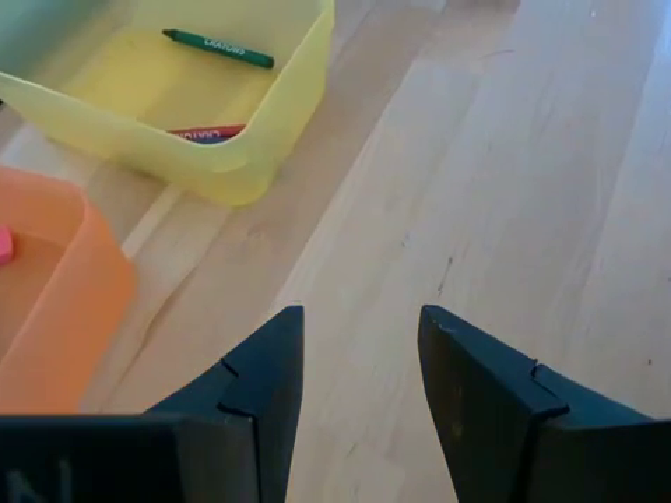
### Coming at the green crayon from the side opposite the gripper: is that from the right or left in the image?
left

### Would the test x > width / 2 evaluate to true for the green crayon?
no

